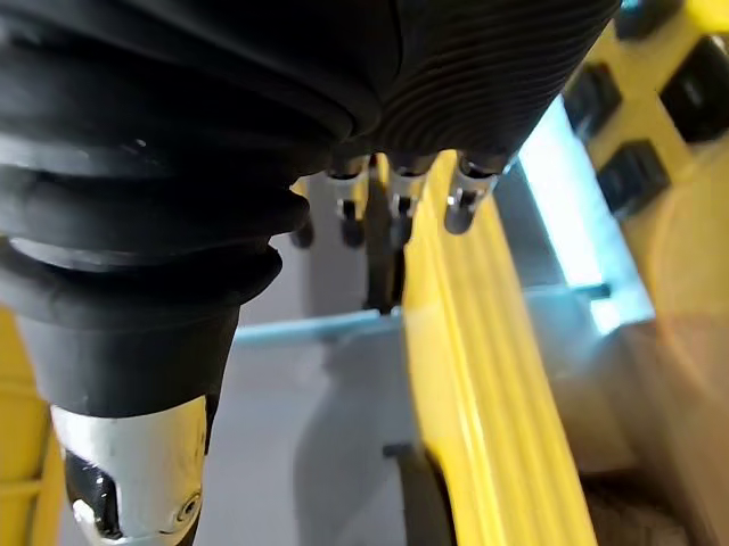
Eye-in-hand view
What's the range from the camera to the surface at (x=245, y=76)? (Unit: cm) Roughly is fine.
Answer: 5 cm or so.
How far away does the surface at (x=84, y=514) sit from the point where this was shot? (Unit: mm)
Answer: I'd estimate 87 mm.
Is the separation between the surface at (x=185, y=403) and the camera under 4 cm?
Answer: Nope.
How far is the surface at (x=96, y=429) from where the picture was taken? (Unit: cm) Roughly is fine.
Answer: 7 cm from the camera.
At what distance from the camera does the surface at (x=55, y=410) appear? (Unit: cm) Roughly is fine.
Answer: Estimated at 7 cm.
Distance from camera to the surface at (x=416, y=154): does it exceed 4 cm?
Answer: Yep.
